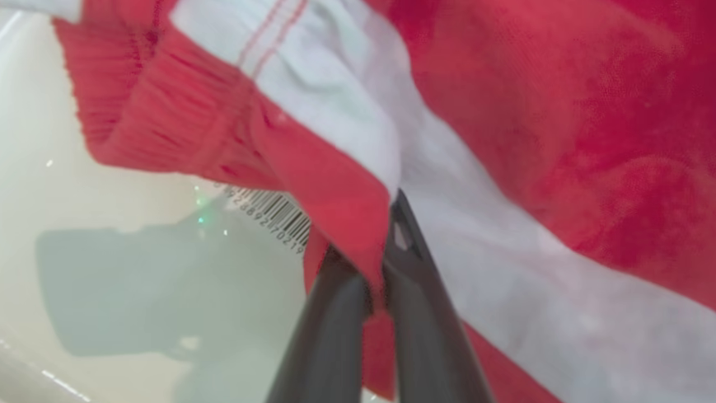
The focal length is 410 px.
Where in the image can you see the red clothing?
[602, 92]

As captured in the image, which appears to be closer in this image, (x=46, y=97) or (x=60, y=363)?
(x=46, y=97)

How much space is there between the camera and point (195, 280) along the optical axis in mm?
151

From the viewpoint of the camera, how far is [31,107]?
0.123 meters

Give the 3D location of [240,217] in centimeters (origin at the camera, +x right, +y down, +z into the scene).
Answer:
(-4.1, 0.5, 14.5)

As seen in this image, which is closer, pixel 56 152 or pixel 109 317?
pixel 56 152

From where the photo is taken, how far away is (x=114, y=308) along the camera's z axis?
149 mm

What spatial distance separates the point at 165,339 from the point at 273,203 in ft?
0.217

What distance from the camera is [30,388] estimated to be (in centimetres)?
14.0

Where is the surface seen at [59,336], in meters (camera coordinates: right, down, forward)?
(-0.104, 0.047, 0.148)

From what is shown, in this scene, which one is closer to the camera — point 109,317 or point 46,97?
point 46,97

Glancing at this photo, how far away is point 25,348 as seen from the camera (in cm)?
14.4

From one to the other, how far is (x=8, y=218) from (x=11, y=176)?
1.4 cm

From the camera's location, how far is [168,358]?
15.8cm

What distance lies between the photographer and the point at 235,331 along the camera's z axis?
6.29 inches

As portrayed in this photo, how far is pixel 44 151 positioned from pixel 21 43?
3.2 centimetres

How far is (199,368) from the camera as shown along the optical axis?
16.1 centimetres
